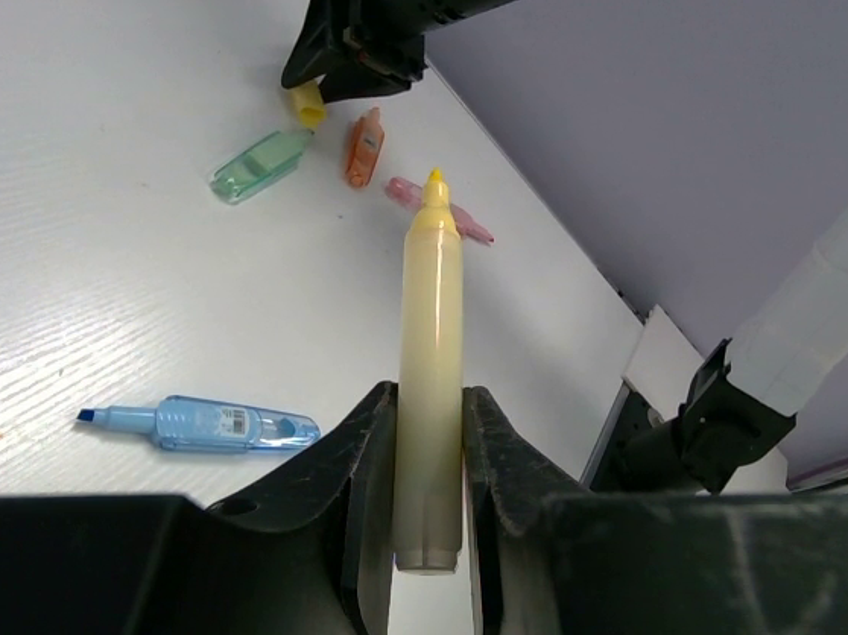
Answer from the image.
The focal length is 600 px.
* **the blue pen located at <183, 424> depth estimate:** 281 mm
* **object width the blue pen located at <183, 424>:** 25 mm
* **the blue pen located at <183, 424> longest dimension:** 108 mm
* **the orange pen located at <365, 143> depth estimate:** 495 mm
